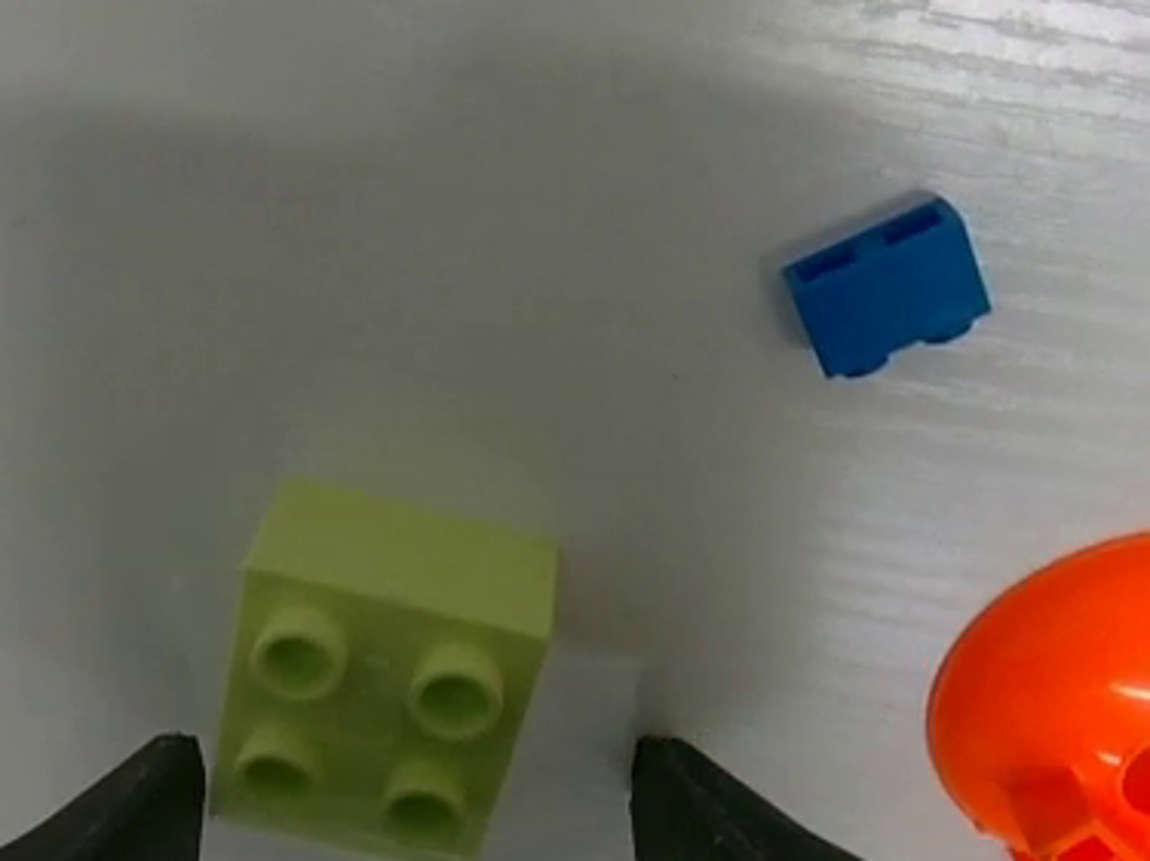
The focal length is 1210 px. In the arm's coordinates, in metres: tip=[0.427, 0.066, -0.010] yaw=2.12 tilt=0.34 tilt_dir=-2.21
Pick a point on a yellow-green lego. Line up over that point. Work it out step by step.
Yellow-green lego: at (391, 648)
Where the gripper would land: (413, 759)
Error right in the image ≈ 0.000 m
Error up in the image ≈ 0.026 m
Image right, in the arm's axes = (cos(yaw), sin(yaw)) = (cos(2.12), sin(2.12)) = (-0.522, 0.853)
Image up, in the arm's axes = (-sin(yaw), cos(yaw)) = (-0.853, -0.522)
Move = error right * image right + error up * image up = 0.000 * (-0.522, 0.853) + 0.026 * (-0.853, -0.522) = (-0.022, -0.014) m
New position = tip + move = (0.427, 0.066) + (-0.022, -0.014) = (0.405, 0.052) m
Distance to move = sqrt((-0.022)^2 + (-0.014)^2) = 0.026 m
Lined up before the move (within 0.02 m)? 0.026 >= 0.02, so no
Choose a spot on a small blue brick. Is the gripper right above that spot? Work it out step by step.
Small blue brick: at (893, 286)
Where the gripper would land: (413, 759)
Error right in the image ≈ 0.045 m
Error up in the image ≈ 0.062 m
Image right, in the arm's axes = (cos(yaw), sin(yaw)) = (cos(2.12), sin(2.12)) = (-0.522, 0.853)
Image up, in the arm's axes = (-sin(yaw), cos(yaw)) = (-0.853, -0.522)
Move = error right * image right + error up * image up = 0.045 * (-0.522, 0.853) + 0.062 * (-0.853, -0.522) = (-0.076, 0.006) m
New position = tip + move = (0.427, 0.066) + (-0.076, 0.006) = (0.351, 0.072) m
Distance to move = sqrt((-0.076)^2 + 0.006^2) = 0.076 m
Lined up (within 0.02 m)? 0.076 >= 0.02, so no
